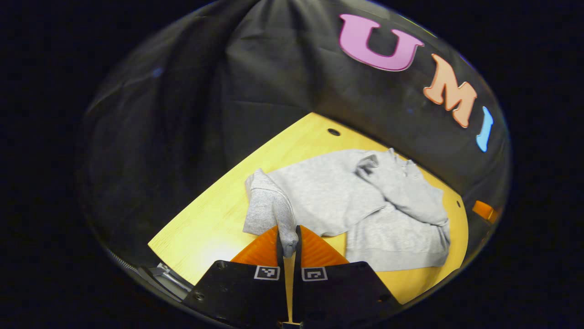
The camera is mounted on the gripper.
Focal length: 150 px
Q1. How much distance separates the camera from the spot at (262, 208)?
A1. 166 mm

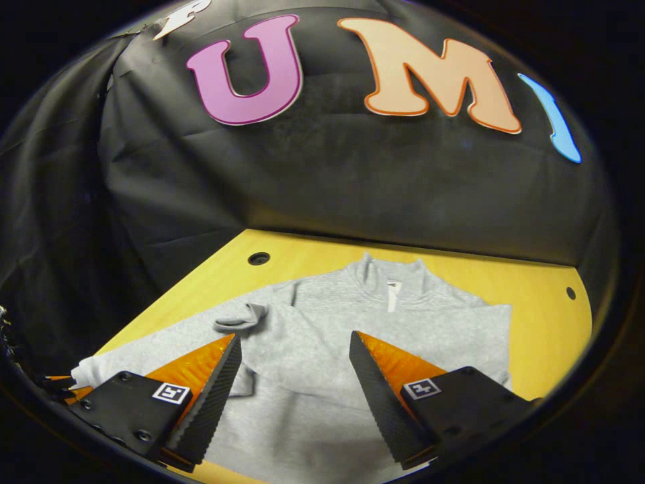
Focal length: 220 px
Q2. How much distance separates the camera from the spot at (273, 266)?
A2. 446 mm

